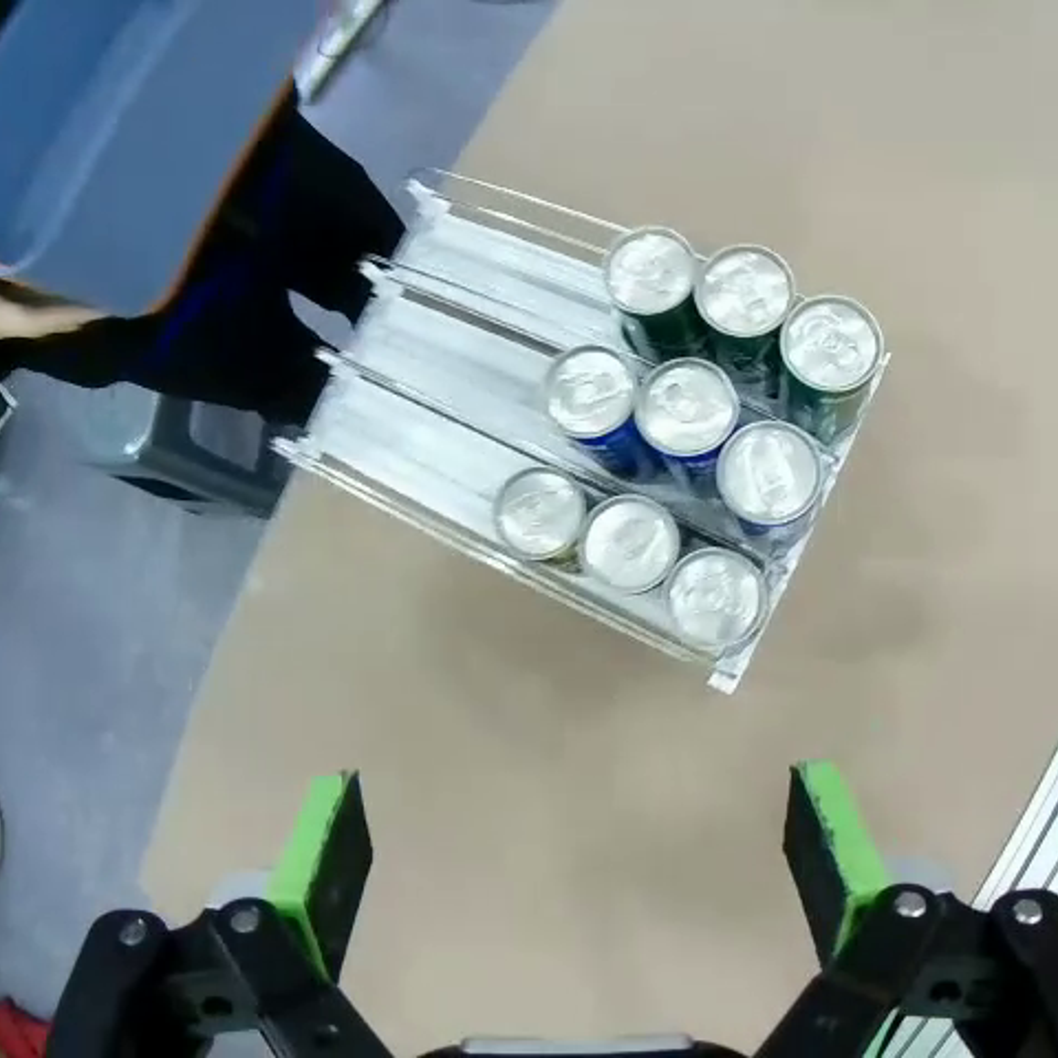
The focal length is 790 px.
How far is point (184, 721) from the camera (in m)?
1.634
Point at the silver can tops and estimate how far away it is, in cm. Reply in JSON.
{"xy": [686, 408], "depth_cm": 39.3}
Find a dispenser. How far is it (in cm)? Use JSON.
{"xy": [435, 364], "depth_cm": 58.2}
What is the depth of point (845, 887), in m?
0.106
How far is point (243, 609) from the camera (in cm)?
61.0
